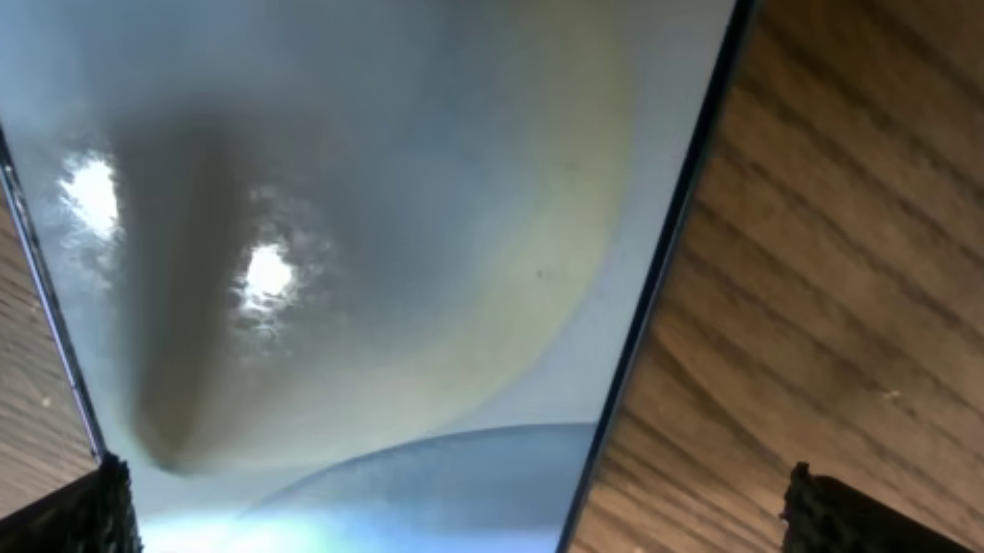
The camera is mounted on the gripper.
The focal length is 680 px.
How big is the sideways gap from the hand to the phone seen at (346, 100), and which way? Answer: It comes to 0.4in left.
